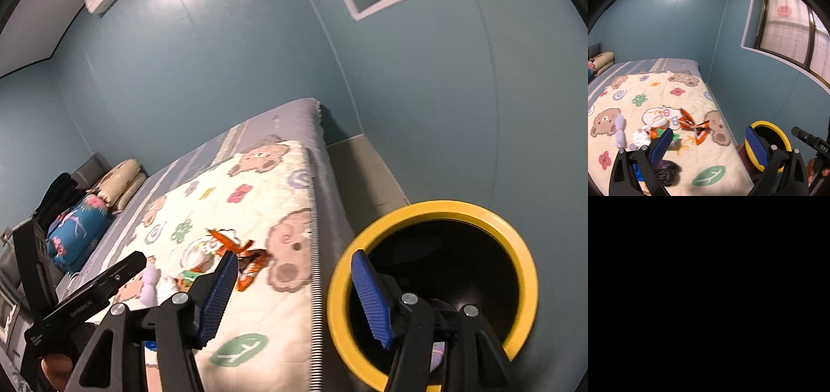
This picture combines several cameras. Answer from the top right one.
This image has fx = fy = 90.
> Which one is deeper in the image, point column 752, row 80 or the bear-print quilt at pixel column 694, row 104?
Farther: point column 752, row 80
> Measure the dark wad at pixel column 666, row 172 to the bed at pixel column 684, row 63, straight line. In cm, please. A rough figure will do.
Just about 129 centimetres.
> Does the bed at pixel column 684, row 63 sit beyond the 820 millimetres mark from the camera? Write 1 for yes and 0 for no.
1
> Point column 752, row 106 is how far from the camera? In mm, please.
It's 702 millimetres away.
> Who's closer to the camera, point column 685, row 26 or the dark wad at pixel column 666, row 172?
Should be the dark wad at pixel column 666, row 172.
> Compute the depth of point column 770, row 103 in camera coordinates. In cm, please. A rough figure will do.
53 centimetres from the camera.
